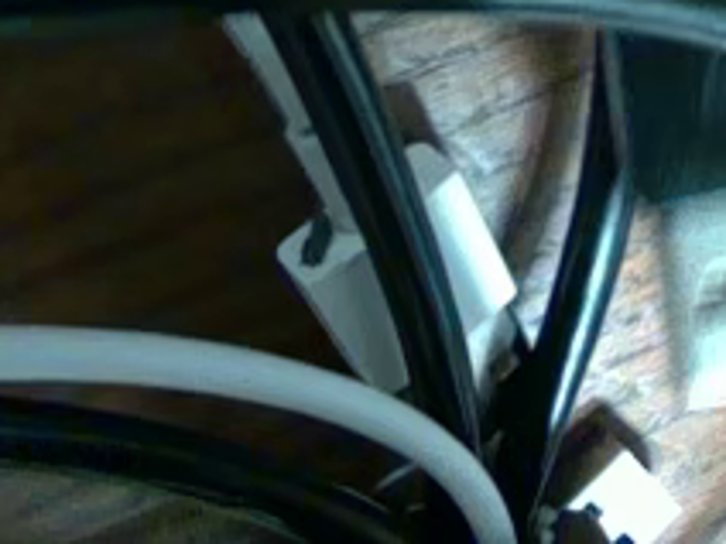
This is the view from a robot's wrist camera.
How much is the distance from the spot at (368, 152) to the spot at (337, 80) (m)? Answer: 0.005
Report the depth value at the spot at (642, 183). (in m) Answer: 0.082
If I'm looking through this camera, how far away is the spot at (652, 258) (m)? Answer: 0.092
